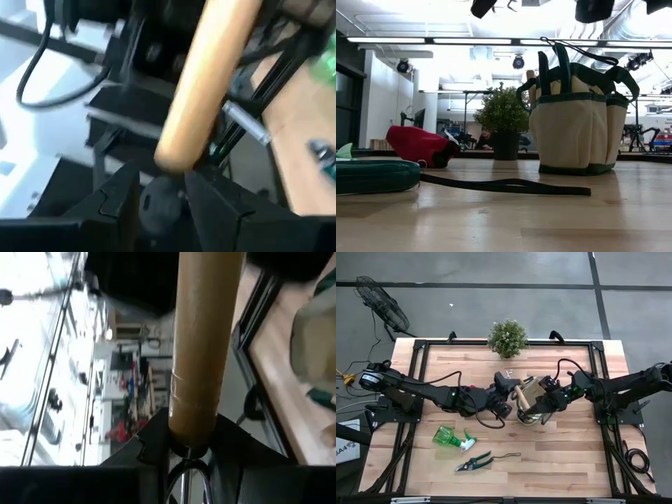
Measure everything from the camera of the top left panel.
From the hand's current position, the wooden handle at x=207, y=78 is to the right.
